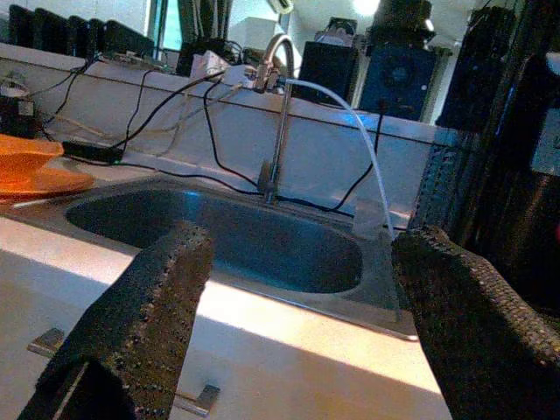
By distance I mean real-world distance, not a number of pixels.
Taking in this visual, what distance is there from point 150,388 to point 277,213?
2.196 ft

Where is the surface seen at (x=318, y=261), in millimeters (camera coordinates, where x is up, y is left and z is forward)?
(-109, -81, 701)

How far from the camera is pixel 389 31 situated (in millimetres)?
813

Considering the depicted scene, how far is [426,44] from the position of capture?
816 millimetres

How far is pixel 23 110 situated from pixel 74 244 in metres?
0.704

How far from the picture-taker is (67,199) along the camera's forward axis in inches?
21.77

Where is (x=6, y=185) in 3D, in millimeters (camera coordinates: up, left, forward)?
(33, 422, 546)

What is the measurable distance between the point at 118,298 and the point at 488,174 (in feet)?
1.360

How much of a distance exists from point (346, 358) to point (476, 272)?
9.63 inches

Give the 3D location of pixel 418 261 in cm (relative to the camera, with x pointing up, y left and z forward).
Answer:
(-1.4, -3.7, 9.2)

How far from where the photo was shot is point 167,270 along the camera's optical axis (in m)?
0.073

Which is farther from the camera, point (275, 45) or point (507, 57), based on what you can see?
point (275, 45)

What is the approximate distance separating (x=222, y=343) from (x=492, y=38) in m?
0.471

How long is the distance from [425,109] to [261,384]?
67.3cm

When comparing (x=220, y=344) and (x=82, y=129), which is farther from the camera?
(x=82, y=129)

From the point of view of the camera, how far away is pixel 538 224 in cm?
39.4

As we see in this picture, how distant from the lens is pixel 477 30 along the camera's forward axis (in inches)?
19.89

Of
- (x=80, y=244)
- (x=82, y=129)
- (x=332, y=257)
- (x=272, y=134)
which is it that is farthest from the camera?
(x=82, y=129)

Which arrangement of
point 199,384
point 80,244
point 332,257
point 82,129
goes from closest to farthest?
point 199,384
point 80,244
point 332,257
point 82,129

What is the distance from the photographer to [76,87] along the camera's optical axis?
0.906m

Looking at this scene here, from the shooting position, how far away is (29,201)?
503mm

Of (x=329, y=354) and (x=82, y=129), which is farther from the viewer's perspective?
(x=82, y=129)

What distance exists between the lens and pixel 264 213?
2.417 feet
